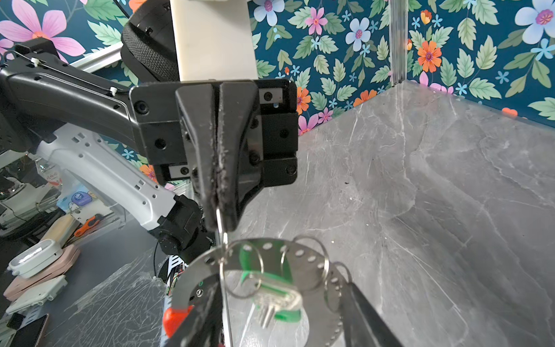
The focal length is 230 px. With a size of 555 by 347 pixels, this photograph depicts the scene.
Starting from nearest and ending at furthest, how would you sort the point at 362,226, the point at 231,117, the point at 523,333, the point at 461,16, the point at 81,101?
1. the point at 231,117
2. the point at 81,101
3. the point at 523,333
4. the point at 362,226
5. the point at 461,16

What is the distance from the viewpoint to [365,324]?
0.235ft

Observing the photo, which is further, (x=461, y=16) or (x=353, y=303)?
(x=461, y=16)

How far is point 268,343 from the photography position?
0.361 metres

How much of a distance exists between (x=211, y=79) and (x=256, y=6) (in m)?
0.563

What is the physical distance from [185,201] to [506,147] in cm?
65.1

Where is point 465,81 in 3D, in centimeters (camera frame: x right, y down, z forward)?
(50.6, -23.2, 59.6)

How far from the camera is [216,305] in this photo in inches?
3.45

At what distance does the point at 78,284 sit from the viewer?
590 millimetres

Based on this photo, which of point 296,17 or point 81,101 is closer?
point 81,101

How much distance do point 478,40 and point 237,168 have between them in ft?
2.365

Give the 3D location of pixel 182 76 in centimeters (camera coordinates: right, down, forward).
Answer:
(-6.0, -5.9, 14.4)

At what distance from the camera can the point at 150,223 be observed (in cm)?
40.1

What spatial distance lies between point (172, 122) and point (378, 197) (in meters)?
0.437

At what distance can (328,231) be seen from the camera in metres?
0.458

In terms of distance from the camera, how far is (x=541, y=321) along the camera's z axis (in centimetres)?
27.5

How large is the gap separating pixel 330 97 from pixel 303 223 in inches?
18.61

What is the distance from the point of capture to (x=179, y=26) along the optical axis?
0.407ft

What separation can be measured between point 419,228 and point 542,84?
0.397m

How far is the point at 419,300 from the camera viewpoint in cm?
33.2

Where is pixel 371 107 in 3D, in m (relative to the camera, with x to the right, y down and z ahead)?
(0.296, -0.195, 0.709)

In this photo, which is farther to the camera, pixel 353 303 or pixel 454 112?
pixel 454 112

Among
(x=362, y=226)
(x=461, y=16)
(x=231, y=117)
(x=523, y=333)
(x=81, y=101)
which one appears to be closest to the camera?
(x=231, y=117)
